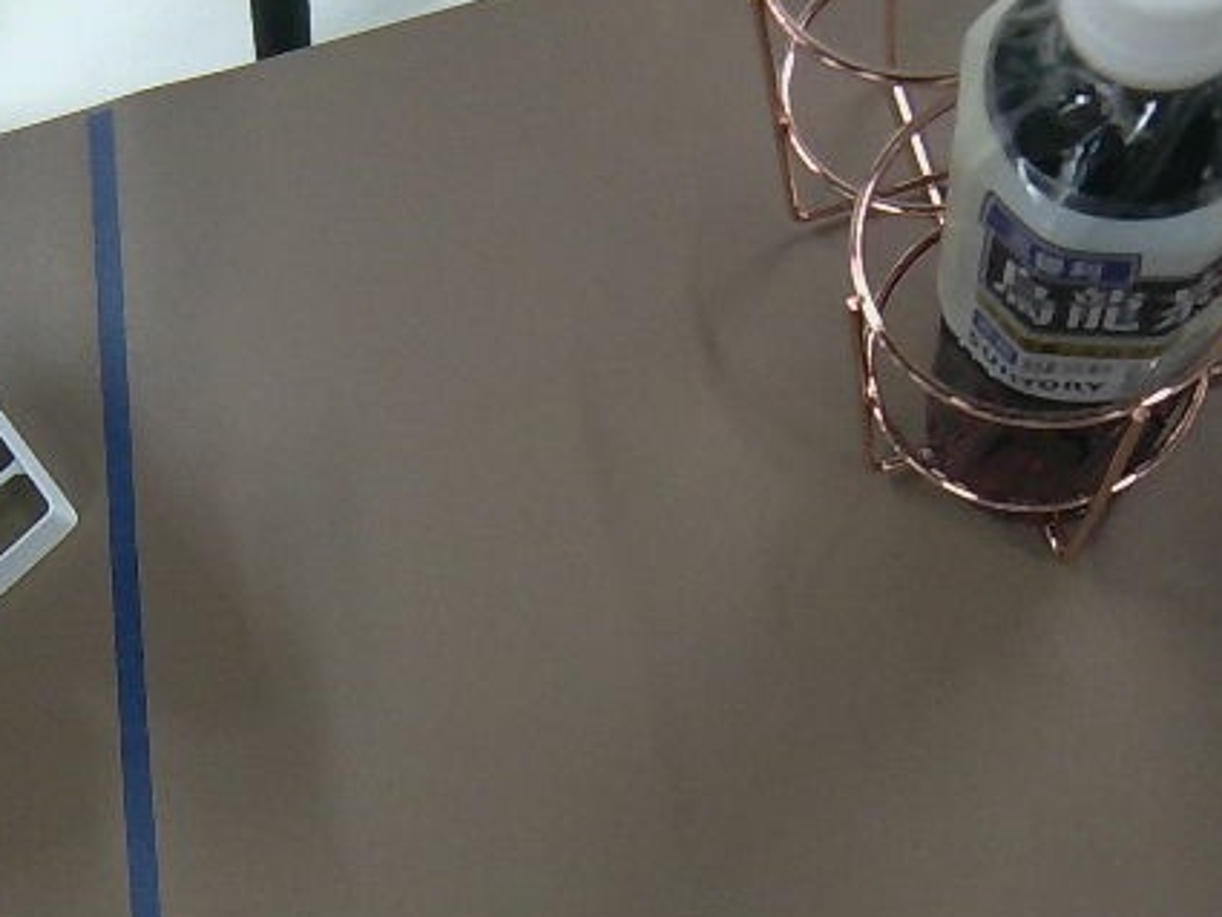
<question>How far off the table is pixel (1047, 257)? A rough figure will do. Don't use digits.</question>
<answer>one hundred sixty-nine millimetres</answer>
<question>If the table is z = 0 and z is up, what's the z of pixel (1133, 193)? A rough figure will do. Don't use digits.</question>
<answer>one hundred eighty-one millimetres</answer>
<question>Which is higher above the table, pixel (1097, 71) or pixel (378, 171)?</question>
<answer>pixel (1097, 71)</answer>
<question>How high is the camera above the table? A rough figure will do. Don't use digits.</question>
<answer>three hundred ninety millimetres</answer>
